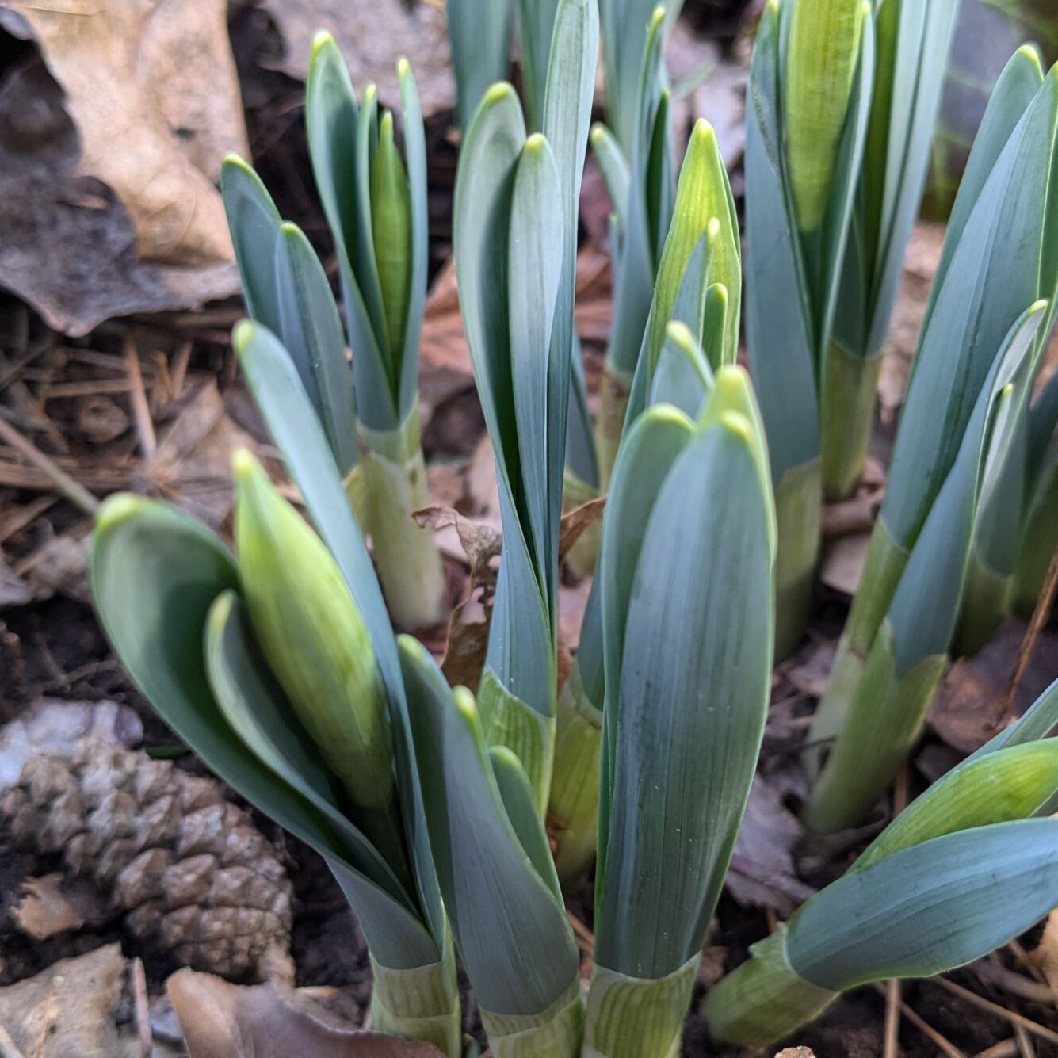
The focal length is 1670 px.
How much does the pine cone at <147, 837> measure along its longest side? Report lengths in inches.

2.1 inches

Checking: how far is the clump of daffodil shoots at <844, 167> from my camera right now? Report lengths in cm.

22.1 centimeters

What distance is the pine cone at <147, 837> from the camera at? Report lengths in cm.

24.0 centimeters

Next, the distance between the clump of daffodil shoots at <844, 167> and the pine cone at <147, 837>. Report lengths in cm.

13.5 centimeters

